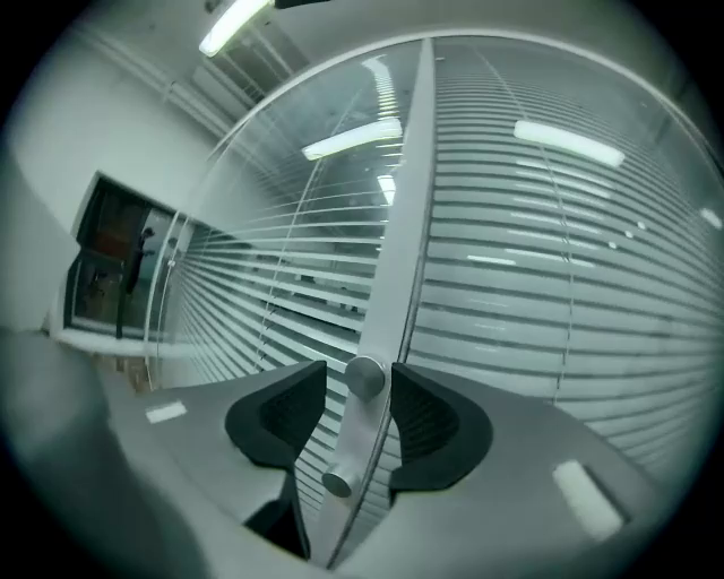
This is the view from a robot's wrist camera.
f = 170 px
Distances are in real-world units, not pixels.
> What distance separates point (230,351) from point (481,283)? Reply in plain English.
It's about 16.6 inches.
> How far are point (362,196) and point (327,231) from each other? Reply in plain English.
Roughly 2.9 inches in a straight line.
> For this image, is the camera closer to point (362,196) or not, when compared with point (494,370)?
nope
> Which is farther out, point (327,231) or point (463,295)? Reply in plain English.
Probably point (327,231).
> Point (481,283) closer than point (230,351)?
yep
